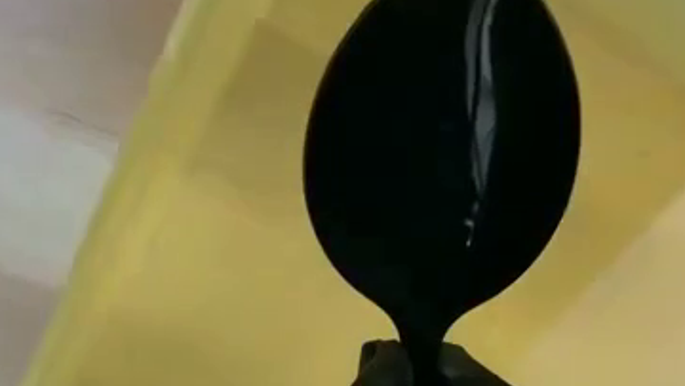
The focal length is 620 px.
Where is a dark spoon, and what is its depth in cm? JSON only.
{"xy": [442, 139], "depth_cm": 9.2}
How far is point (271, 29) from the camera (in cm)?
12.8
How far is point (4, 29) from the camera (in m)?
0.126
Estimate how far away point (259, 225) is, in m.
0.154
